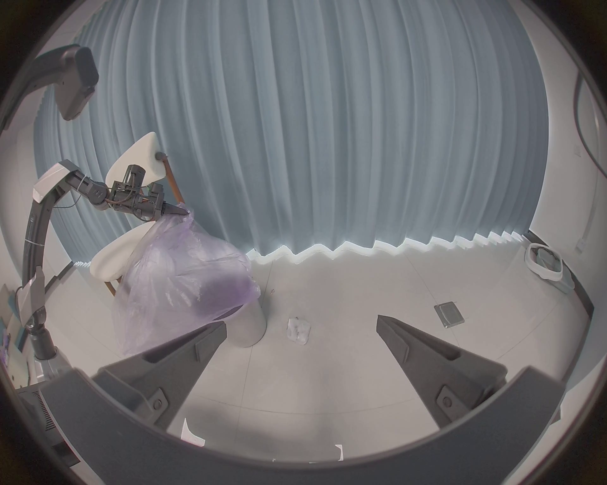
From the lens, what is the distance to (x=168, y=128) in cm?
56.6

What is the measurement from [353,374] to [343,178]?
79.4cm

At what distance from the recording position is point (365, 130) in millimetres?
601

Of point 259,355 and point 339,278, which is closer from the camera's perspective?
point 259,355

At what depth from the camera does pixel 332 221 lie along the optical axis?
0.862 metres

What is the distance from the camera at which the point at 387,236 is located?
2.963 feet

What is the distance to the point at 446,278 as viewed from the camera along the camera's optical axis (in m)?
0.703

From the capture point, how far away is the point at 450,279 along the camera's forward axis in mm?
687

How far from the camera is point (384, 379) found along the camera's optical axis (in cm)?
39.2

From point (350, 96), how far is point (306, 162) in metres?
0.350

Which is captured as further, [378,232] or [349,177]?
[378,232]

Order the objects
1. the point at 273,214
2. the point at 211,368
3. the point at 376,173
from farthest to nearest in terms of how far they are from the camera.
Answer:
the point at 273,214
the point at 376,173
the point at 211,368

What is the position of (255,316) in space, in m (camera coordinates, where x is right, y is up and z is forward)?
(-0.158, -0.245, 0.514)

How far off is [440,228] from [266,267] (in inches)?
44.00

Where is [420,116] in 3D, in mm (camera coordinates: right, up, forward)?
(548, 588, 530)

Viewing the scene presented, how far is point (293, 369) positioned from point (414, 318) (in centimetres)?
51.5

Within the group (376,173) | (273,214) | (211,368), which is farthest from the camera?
(273,214)

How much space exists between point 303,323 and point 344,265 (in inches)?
16.08

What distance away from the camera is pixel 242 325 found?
47.0 centimetres

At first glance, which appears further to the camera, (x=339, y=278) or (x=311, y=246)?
(x=311, y=246)

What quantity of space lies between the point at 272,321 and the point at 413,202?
3.024ft

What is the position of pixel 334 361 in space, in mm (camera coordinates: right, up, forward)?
(108, -395, 472)

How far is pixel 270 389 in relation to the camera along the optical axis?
0.396m
